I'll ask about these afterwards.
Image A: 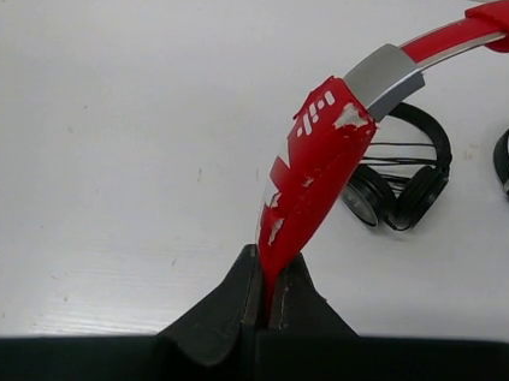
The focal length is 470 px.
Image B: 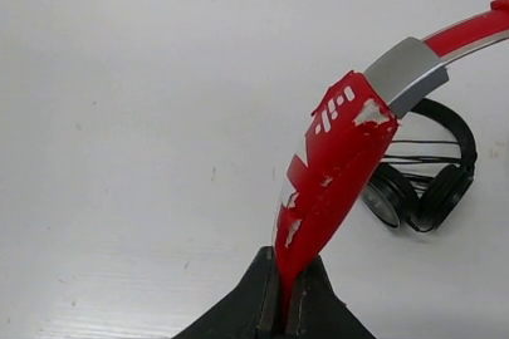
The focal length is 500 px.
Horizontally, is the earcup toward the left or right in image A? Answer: right
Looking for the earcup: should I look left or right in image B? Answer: right
